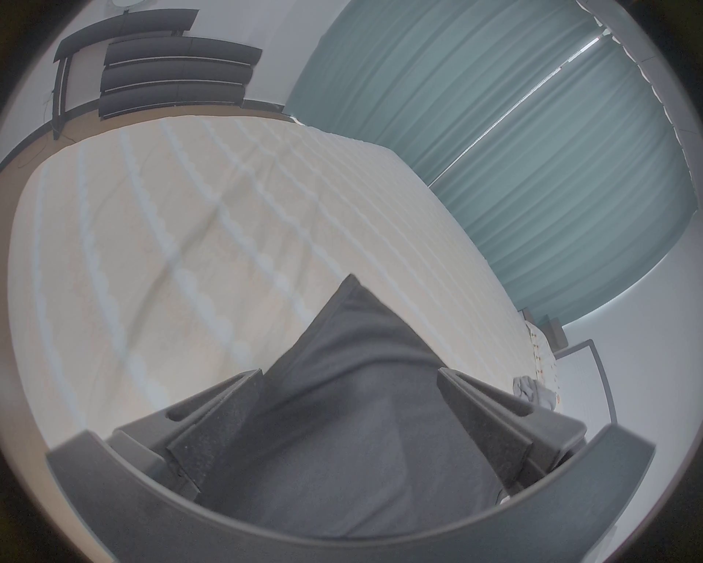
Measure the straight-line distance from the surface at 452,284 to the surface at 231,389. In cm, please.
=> 51 cm.
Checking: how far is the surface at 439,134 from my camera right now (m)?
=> 1.03 m.
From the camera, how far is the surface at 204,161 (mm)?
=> 204 mm.
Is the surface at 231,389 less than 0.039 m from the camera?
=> No.
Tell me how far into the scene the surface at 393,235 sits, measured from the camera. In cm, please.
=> 40 cm.
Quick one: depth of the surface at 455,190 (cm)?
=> 117 cm.
